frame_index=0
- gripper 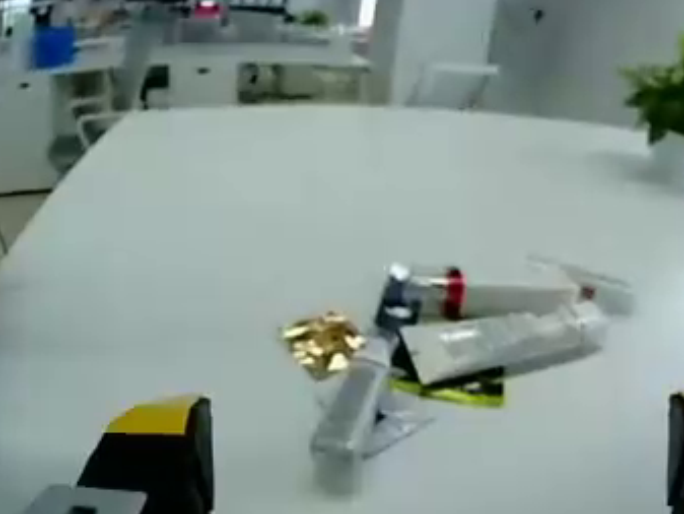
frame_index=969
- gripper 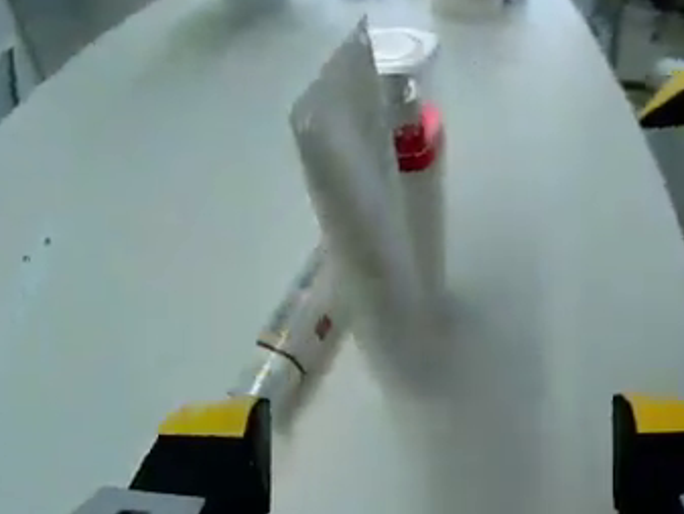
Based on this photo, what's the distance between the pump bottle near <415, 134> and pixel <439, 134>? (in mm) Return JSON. {"answer_mm": 16}
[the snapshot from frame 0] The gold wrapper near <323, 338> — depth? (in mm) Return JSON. {"answer_mm": 362}
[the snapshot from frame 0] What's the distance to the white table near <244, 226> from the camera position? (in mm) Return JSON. {"answer_mm": 529}
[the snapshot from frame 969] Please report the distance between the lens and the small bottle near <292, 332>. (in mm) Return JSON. {"answer_mm": 243}
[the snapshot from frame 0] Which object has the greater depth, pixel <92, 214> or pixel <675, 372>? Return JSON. {"answer": "pixel <92, 214>"}
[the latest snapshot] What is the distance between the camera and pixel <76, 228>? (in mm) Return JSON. {"answer_mm": 393}
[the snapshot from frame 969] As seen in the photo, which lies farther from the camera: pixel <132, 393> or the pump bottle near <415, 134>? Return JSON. {"answer": "pixel <132, 393>"}
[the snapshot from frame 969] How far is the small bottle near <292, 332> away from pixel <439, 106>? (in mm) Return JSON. {"answer_mm": 288}
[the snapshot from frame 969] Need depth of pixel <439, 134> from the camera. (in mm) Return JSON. {"answer_mm": 178}
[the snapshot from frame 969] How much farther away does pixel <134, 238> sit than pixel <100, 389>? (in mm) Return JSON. {"answer_mm": 95}
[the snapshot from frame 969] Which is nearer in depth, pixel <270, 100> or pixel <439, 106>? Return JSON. {"answer": "pixel <439, 106>"}
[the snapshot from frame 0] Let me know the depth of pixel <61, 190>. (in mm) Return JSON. {"answer_mm": 592}
